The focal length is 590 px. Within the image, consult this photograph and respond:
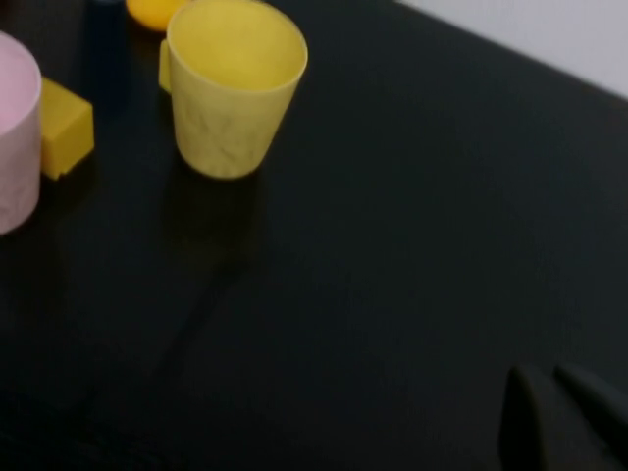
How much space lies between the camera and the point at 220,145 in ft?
1.216

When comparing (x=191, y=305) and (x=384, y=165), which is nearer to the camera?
(x=191, y=305)

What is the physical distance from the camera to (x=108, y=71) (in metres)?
0.428

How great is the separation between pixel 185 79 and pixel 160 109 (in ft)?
0.309

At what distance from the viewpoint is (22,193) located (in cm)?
32.6

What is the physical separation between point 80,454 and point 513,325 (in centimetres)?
27.4

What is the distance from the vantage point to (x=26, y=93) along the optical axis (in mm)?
316

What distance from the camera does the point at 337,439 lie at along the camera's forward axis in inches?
12.63

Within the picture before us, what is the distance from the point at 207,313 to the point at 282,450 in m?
0.087

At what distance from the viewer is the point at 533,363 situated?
0.385 m

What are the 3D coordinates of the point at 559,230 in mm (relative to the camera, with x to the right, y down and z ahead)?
(197, -10, 464)

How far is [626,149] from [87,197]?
1.545 feet

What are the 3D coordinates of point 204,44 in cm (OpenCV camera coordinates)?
(-6.6, -12.9, 38.7)

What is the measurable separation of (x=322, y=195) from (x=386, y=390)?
0.143 meters

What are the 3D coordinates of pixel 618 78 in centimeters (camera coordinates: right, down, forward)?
(31.5, -16.6, 60.2)

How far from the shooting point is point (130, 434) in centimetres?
29.3

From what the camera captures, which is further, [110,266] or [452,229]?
[452,229]

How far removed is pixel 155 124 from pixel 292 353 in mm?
189

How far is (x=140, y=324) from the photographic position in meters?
0.327

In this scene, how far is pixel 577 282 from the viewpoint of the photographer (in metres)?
0.437
